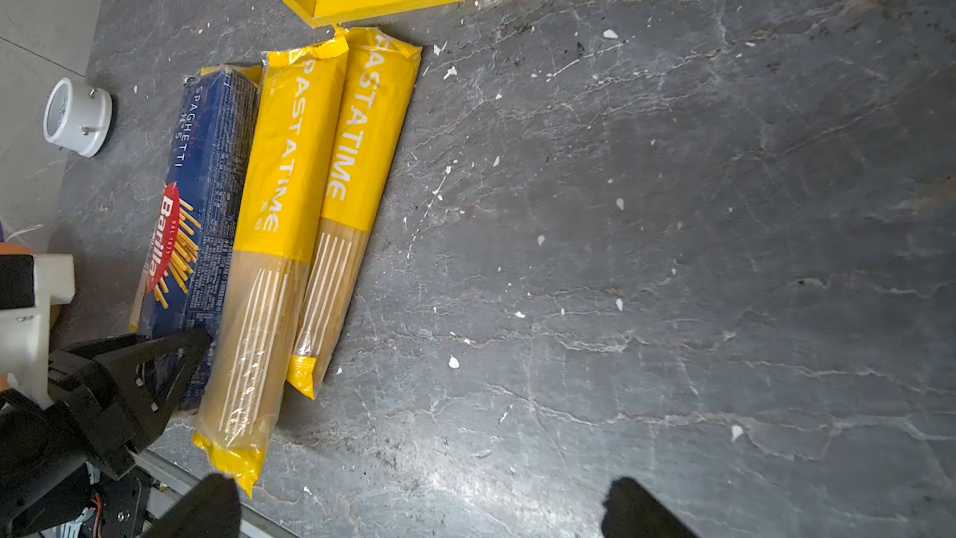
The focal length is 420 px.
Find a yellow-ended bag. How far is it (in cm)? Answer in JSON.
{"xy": [382, 61], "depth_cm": 32.1}
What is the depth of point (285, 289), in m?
0.30
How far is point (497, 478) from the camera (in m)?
0.26
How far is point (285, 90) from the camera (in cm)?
32.4
